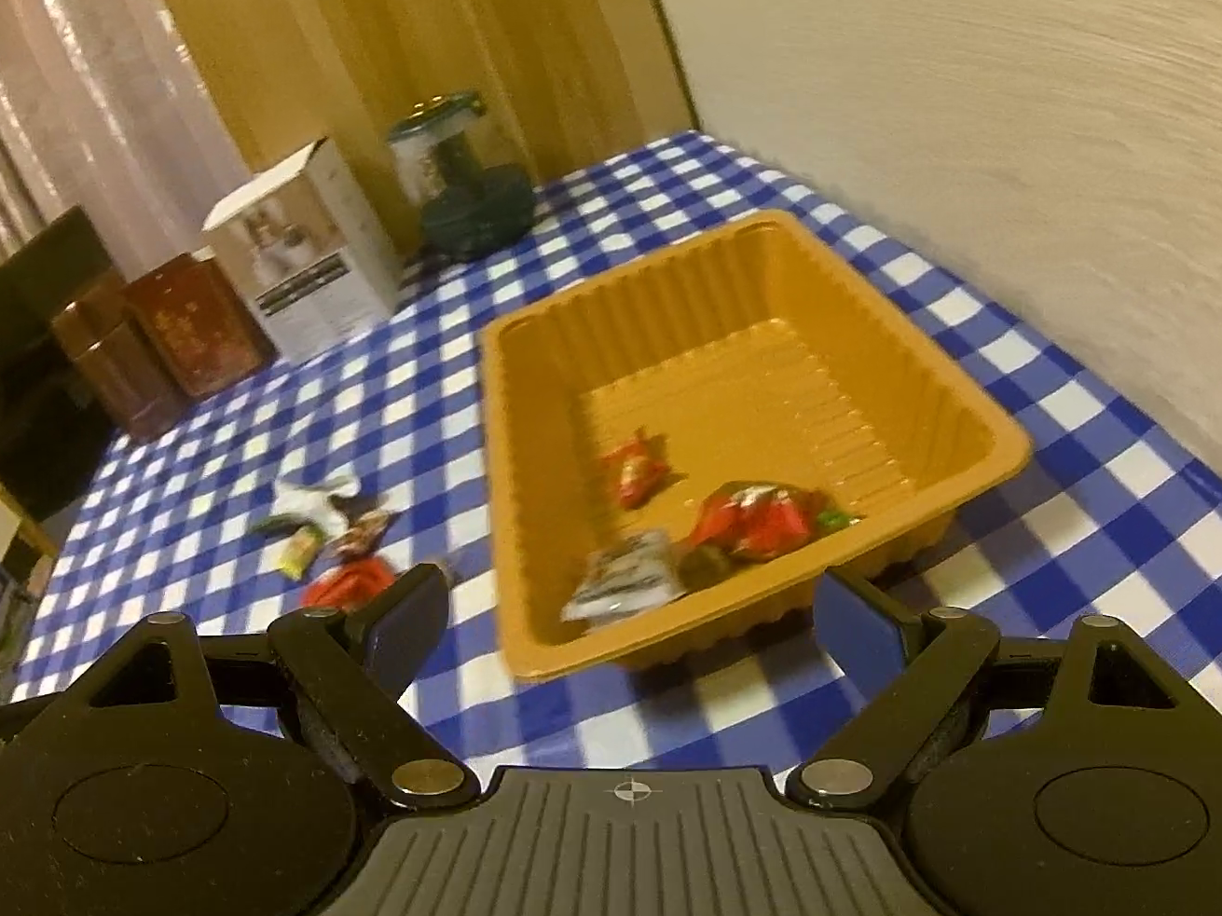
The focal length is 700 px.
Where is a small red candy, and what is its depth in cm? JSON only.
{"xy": [634, 473], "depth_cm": 37.4}
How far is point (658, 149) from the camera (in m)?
0.788
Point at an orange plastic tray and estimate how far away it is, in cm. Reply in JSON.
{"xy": [541, 473], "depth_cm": 36.0}
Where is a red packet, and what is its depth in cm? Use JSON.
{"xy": [760, 522], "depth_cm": 30.8}
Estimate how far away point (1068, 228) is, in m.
0.302
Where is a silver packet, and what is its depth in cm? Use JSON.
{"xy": [629, 578], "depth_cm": 27.2}
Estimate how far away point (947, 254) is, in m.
0.436
